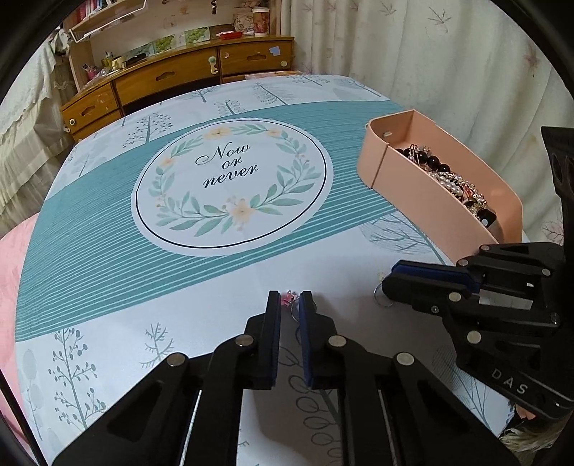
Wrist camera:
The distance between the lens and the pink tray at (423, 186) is 14 cm.
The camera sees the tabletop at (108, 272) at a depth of 13 cm.
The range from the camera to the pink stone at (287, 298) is 13 cm.
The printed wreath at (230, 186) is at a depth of 18 cm.
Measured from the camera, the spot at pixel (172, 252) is 14 cm away.
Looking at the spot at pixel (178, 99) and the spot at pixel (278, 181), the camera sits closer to the spot at pixel (278, 181).
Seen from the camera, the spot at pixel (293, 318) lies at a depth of 12 cm.
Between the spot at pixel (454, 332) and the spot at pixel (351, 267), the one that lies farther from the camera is the spot at pixel (351, 267).
